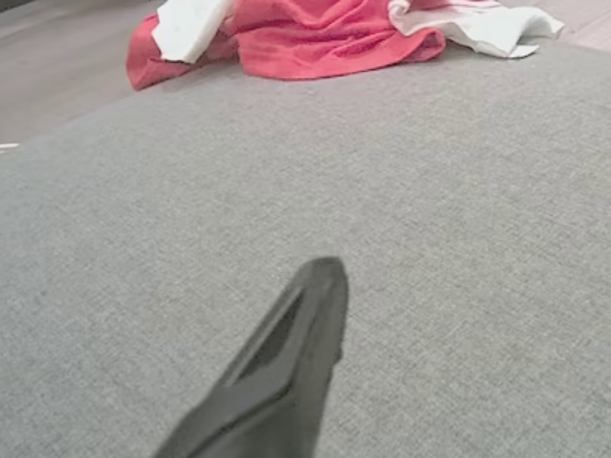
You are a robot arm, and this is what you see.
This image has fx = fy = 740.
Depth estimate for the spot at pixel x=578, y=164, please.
0.316 m.

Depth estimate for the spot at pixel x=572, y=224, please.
0.281 m.

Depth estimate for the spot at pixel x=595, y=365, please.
0.221 m.

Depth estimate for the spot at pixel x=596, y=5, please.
1.411 m.

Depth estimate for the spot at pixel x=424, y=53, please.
0.464 m.

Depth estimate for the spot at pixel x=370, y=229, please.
0.316 m.

